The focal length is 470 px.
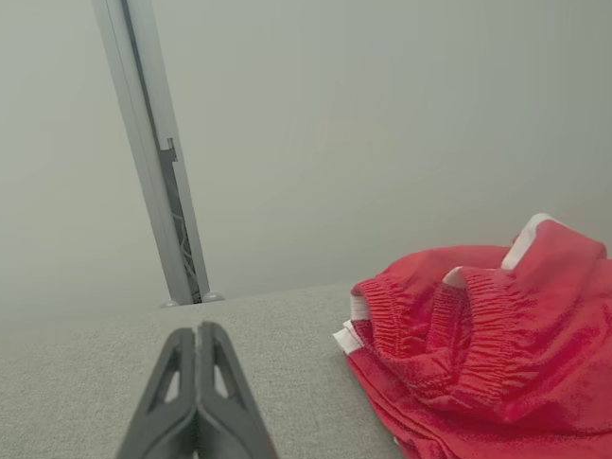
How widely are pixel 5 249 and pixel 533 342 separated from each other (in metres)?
0.639

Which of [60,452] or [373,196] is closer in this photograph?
[60,452]

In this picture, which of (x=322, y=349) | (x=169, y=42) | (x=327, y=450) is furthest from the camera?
(x=169, y=42)

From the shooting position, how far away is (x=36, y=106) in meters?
0.532

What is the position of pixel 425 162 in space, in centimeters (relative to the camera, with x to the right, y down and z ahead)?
(13.4, -7.8, 59.9)

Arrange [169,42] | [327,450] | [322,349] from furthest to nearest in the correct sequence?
[169,42], [322,349], [327,450]

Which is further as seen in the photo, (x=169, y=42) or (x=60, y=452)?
(x=169, y=42)

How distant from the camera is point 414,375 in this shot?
0.239 m

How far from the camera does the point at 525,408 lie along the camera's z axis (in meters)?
0.217

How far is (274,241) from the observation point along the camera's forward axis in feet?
2.050

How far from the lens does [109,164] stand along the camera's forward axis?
57.1 cm

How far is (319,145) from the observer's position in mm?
581

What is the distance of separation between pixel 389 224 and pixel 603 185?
0.786ft

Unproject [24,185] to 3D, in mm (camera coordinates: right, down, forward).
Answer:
(-377, -63, 566)

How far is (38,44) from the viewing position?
50.7 centimetres

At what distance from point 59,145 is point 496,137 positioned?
1.723ft

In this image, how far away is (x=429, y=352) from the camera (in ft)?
0.815

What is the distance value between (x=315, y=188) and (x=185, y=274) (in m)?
0.213

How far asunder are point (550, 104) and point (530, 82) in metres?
0.034

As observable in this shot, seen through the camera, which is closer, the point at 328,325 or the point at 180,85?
the point at 328,325

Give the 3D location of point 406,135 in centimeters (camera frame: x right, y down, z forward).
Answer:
(11.0, -10.7, 58.6)

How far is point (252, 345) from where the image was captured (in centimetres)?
34.8

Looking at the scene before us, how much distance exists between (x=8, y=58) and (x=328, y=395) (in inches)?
20.85
